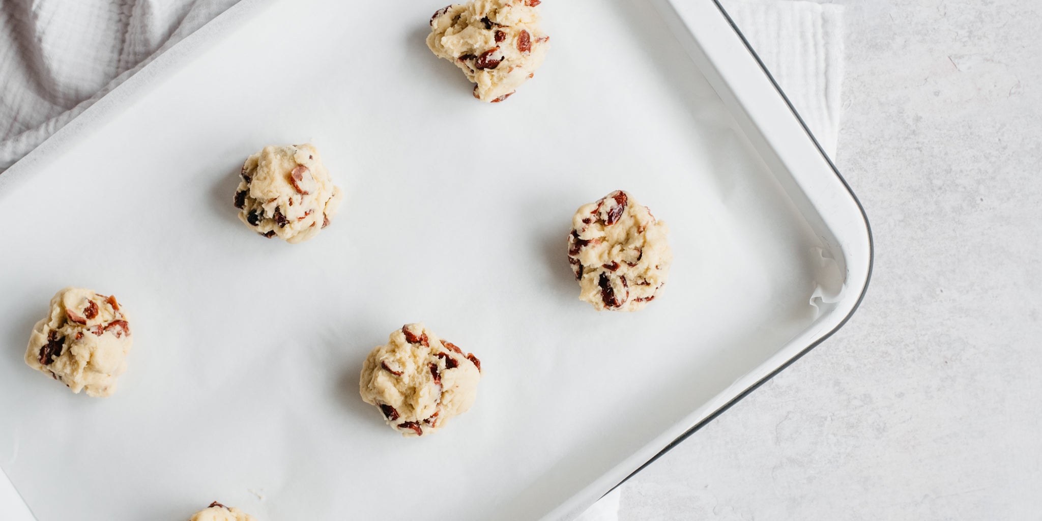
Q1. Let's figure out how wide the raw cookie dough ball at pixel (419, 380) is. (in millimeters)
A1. 43 mm

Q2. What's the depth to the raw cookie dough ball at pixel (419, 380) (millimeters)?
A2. 333 mm

